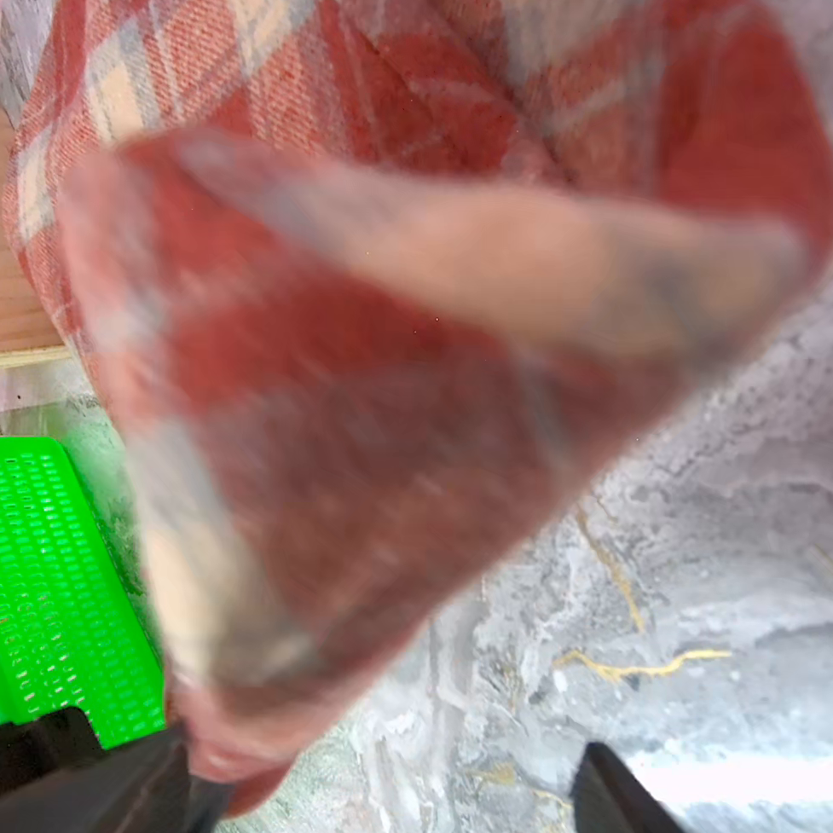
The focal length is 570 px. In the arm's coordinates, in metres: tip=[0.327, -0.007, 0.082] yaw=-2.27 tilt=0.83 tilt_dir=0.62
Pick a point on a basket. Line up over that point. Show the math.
Basket: at (50, 640)
Going straight down, the gripper lands at: (596, 605)
Gap right in the picture ~ -0.291 m
Gap up in the picture ~ -0.120 m
Picture right, in the arm's axes = (cos(yaw), sin(yaw)) = (cos(-2.27), sin(-2.27)) = (-0.644, -0.765)
Picture up, in the arm's axes = (-sin(yaw), cos(yaw)) = (0.765, -0.644)
Move = gap right * picture right + gap up * picture up = -0.291 * (-0.644, -0.765) + (-0.120) * (0.765, -0.644) = (0.096, 0.300) m
Target = tip + move = (0.327, -0.007) + (0.096, 0.300) = (0.423, 0.293) m
Length of the move = sqrt(0.096**2 + 0.300**2) = 0.315 m
Lined up before moving (within 0.02 m)? 0.315 >= 0.02, so no
